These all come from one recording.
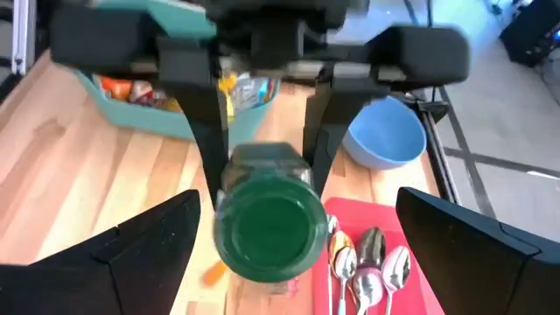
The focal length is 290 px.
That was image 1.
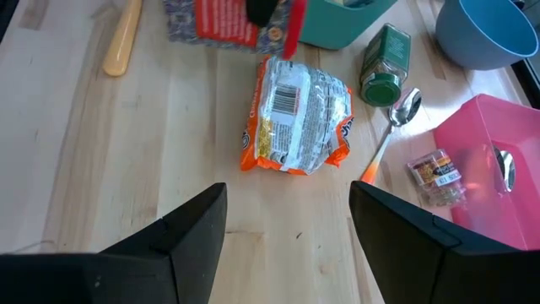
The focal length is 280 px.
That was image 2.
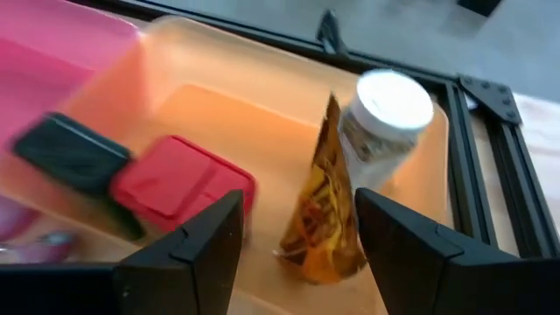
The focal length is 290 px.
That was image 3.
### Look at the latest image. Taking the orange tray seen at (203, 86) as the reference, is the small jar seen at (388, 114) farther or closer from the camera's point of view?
Closer

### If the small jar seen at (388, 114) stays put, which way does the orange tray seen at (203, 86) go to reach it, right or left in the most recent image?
Right

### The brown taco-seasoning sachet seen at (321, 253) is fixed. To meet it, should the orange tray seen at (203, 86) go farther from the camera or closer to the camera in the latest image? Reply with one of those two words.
Closer

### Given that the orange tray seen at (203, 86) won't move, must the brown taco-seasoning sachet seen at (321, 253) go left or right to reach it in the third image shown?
Left

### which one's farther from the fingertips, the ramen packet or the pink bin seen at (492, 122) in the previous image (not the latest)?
The pink bin

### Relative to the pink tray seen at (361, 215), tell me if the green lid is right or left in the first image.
Left

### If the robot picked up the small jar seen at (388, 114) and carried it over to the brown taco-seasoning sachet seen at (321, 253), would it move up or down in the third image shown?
Down

